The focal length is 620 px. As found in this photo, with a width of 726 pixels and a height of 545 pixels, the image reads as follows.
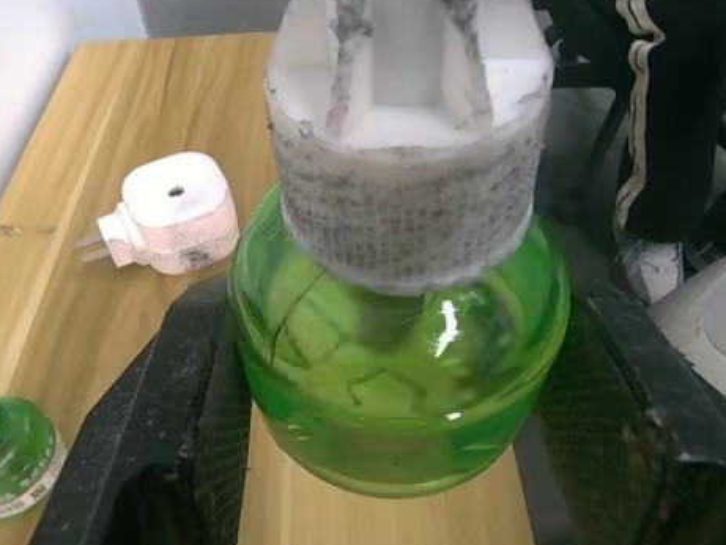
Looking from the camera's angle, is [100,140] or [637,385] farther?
[100,140]

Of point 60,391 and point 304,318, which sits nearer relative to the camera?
point 304,318

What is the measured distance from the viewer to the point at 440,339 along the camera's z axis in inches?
2.64

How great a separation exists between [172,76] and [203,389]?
45.4 cm

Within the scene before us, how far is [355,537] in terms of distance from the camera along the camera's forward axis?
25.6 cm

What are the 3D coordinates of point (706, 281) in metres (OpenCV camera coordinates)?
(0.180, 0.004, 0.333)

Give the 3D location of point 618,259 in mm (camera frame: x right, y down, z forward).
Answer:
(434, -25, 1080)

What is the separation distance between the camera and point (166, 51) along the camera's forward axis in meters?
0.493

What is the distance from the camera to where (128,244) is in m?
0.321

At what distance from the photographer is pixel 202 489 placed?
0.063 m

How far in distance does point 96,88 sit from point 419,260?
1.568ft

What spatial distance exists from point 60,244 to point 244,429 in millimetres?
324

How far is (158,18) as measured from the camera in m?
0.751

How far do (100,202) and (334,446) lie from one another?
0.349m

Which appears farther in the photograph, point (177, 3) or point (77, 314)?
point (177, 3)

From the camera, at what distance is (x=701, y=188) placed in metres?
0.956

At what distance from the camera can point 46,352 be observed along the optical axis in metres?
0.311
